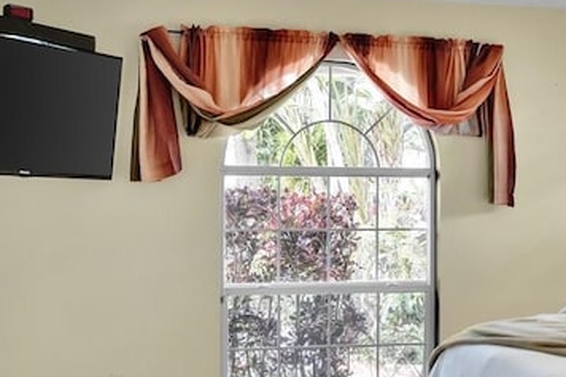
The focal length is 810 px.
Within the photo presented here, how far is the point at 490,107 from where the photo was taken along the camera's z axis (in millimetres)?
4471

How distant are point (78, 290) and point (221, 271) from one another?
2.36ft

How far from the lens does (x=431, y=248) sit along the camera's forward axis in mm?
4520

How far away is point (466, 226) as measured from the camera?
447cm

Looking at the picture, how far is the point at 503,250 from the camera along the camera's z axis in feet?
14.8

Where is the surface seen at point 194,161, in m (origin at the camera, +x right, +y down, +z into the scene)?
(-0.45, -0.14, 4.26)

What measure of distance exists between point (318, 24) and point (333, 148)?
68cm

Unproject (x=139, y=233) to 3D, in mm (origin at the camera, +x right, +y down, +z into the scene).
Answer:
(-732, 228, 4221)

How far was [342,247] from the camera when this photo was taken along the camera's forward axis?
14.7 feet

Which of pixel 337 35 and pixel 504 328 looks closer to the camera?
pixel 504 328

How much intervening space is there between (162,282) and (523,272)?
2014 millimetres

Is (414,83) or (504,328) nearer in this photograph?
(504,328)

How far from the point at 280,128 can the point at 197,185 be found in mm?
552

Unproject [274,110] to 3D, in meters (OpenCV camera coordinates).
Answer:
(-0.04, -0.41, 4.23)

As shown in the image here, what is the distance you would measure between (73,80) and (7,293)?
120 cm

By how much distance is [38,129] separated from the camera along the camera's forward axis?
11.5 feet

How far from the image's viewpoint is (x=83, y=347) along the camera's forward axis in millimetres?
4172

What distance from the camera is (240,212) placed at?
14.4 ft

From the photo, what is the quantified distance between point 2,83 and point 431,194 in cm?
234

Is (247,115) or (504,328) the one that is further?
(247,115)

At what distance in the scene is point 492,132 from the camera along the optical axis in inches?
176
